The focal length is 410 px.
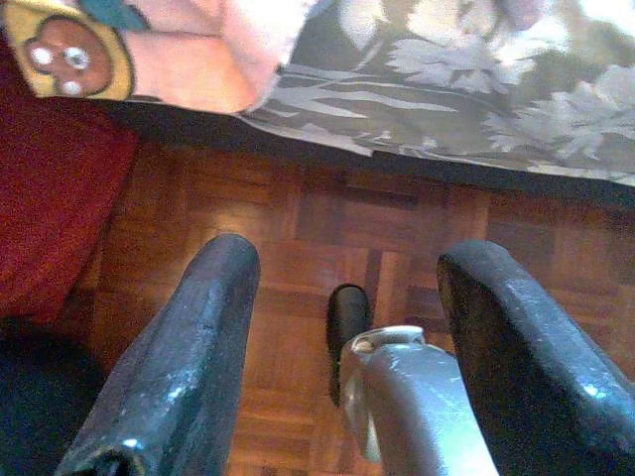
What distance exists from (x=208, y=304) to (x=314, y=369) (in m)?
0.631

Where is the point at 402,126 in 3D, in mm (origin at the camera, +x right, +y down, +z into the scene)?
(86, -111, 407)

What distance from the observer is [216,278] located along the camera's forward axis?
7.5 cm

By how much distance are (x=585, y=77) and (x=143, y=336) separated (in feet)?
1.214

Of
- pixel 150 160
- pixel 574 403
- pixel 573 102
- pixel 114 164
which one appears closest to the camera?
pixel 574 403

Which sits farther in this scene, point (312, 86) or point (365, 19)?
point (312, 86)

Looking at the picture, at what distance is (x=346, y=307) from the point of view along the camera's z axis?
0.630 metres

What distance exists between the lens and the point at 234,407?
0.253 feet

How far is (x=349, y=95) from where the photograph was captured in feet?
1.189

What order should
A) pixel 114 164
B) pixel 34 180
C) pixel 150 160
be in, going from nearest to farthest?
pixel 34 180 < pixel 114 164 < pixel 150 160

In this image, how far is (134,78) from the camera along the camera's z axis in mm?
299

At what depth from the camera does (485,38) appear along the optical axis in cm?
28.5

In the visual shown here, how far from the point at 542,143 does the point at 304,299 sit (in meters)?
0.415

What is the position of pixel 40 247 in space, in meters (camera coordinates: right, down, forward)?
(-0.354, 0.015, 0.511)

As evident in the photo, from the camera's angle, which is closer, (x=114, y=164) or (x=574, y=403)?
(x=574, y=403)

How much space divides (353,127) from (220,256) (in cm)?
36.1

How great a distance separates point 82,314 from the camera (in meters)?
0.651

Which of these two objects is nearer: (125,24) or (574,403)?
(574,403)

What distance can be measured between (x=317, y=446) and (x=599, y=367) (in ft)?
2.261

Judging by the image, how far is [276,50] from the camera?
240 millimetres

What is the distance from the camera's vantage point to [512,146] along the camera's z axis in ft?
1.394

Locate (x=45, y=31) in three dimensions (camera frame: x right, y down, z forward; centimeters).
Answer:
(-17.8, -13.4, 26.2)
